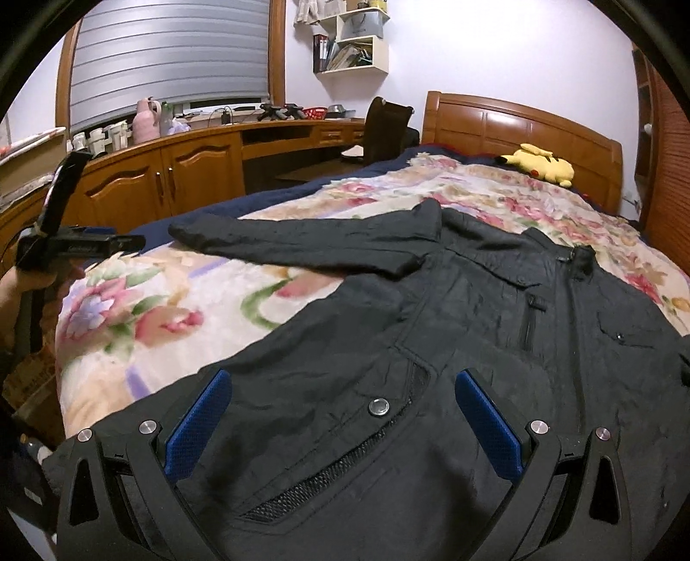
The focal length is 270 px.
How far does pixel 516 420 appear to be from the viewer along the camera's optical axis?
0.224ft

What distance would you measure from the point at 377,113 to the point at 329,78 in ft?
3.325

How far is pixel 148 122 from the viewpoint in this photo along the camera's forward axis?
2.566 feet

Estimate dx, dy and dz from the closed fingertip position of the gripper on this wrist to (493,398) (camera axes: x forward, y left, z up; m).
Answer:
(-0.047, -0.052, 0.001)

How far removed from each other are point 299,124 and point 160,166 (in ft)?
2.604

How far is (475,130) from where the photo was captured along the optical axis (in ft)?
4.074

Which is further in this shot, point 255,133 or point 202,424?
point 255,133

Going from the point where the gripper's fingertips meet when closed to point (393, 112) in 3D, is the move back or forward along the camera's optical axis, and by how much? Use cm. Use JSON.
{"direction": "forward", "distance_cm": 103.7}

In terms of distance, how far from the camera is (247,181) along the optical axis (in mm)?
1226

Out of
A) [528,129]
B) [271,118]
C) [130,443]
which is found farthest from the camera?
[271,118]

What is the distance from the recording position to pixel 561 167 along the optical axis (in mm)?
919

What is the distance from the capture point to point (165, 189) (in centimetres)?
84.6

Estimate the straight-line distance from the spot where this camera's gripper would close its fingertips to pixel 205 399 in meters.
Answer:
0.068

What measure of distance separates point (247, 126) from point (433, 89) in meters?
1.183

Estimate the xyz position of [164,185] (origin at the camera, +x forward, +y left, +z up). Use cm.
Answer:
(83.7, 69.7, 43.5)

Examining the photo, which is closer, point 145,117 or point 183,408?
point 183,408

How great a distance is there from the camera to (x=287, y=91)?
1461 mm

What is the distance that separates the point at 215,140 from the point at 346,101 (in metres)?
1.233

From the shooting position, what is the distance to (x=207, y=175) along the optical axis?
3.198 ft

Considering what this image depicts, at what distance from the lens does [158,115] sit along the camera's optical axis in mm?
822

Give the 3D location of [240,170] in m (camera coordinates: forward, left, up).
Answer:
(1.100, 0.473, 0.579)

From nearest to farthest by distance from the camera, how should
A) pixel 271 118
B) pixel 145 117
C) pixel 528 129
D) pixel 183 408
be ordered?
pixel 183 408
pixel 145 117
pixel 528 129
pixel 271 118

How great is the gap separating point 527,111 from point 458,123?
0.453 m

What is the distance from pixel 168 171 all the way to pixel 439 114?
1.496 metres

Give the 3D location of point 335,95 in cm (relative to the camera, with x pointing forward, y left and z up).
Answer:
(169.7, 6.3, 155.1)

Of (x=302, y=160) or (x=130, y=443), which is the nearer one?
(x=130, y=443)

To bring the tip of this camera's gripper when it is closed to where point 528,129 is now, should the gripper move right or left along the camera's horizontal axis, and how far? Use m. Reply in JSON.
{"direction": "right", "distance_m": 1.026}
